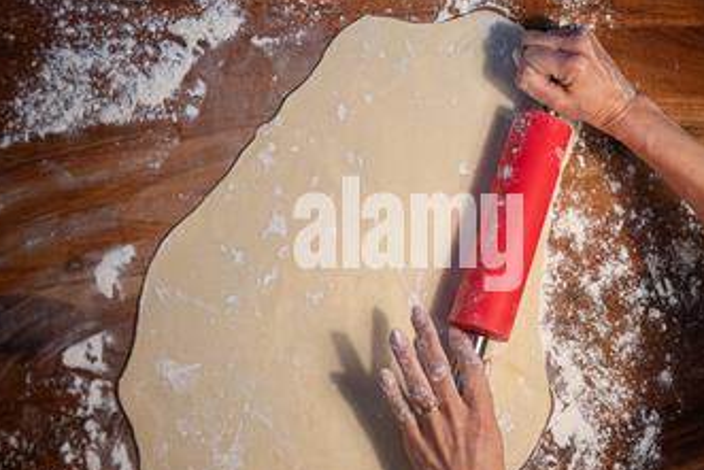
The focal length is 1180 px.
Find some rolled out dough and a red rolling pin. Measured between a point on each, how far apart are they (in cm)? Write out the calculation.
Rolled out dough: pixel (317, 337), depth ~ 119.5 cm
Red rolling pin: pixel (537, 196), depth ~ 118.1 cm
Offset in the image plane ~ 26.2 cm
Depth offset = 119.5 - 118.1 = 1.4 cm
Straight-line distance = sqrt(offset in the image plane**2 + depth offset**2) = sqrt(26.2**2 + 1.4**2) = 26.2 cm
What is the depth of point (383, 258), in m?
1.219
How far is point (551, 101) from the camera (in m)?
1.239
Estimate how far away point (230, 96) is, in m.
1.218
